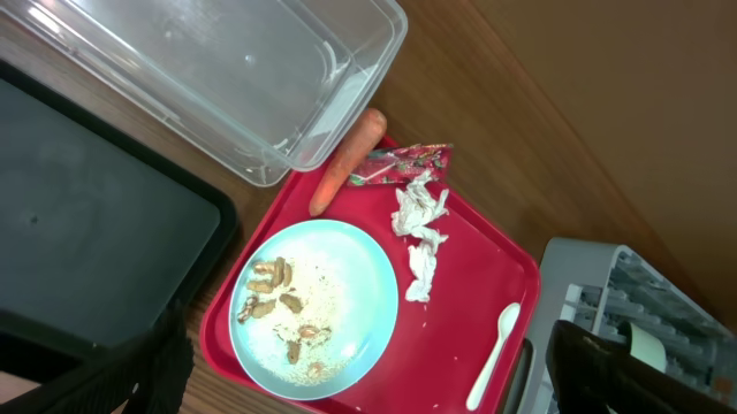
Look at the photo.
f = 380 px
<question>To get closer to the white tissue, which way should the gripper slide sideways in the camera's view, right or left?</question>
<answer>right</answer>
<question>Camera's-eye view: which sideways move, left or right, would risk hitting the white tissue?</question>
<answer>right</answer>
